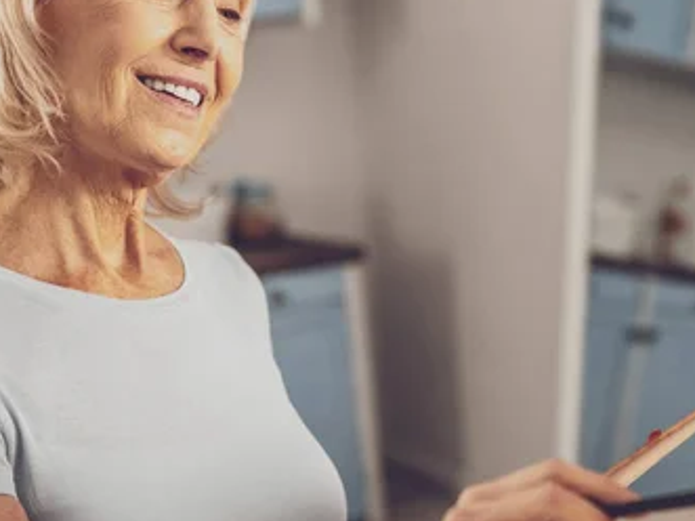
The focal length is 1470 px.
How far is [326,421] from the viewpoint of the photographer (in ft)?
10.5

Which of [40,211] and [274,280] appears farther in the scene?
[274,280]

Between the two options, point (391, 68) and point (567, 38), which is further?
point (391, 68)

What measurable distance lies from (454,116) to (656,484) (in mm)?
1101

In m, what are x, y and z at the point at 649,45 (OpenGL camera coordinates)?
(0.56, 0.40, -2.72)

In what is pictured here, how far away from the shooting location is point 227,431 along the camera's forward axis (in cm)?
80

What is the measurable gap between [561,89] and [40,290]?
239 cm

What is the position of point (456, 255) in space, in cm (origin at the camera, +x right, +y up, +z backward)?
(26, 1, -348)

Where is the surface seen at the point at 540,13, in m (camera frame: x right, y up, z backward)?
(0.40, 0.52, -3.08)

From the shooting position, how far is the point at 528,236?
10.5 feet

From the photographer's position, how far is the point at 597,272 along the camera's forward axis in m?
2.87

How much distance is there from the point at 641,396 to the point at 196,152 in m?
2.06

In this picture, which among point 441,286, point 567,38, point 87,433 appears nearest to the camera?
point 87,433

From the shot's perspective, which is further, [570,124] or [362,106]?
[362,106]

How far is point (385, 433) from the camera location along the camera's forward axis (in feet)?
12.5

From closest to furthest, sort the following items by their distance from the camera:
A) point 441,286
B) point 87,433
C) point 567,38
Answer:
point 87,433
point 567,38
point 441,286

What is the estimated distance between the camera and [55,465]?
724 millimetres

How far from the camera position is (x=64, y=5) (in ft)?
2.49

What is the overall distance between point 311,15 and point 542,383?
97 cm

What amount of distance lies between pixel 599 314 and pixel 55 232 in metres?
2.19

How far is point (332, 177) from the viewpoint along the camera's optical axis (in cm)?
375

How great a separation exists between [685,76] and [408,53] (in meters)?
1.02

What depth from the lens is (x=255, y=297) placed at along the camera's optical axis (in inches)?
36.1
